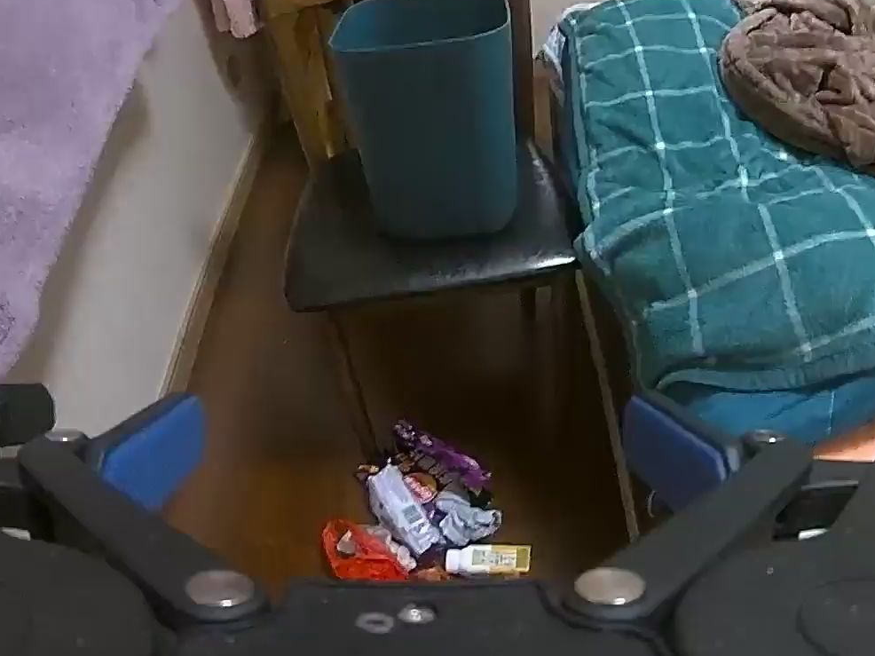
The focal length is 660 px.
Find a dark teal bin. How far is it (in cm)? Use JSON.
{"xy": [424, 61], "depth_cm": 75.3}
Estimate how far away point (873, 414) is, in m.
0.512
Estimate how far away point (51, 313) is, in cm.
95.6
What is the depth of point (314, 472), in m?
1.210
